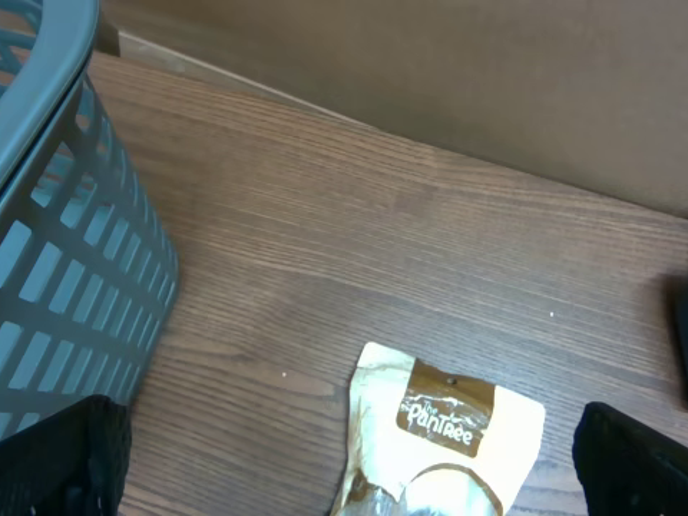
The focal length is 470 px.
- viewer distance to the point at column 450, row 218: 17.6 inches.
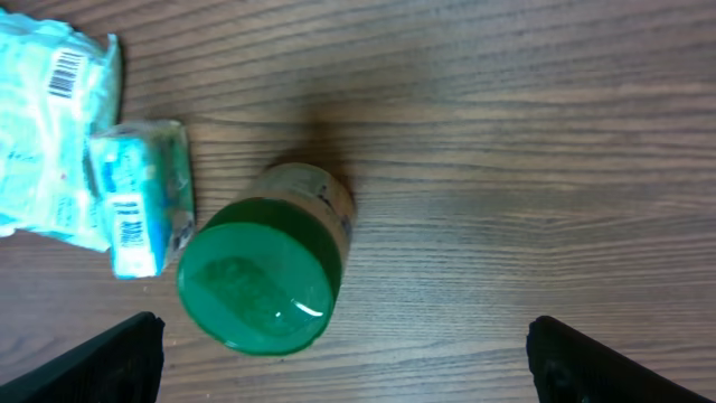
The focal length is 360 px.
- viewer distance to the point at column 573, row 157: 7.7 inches.
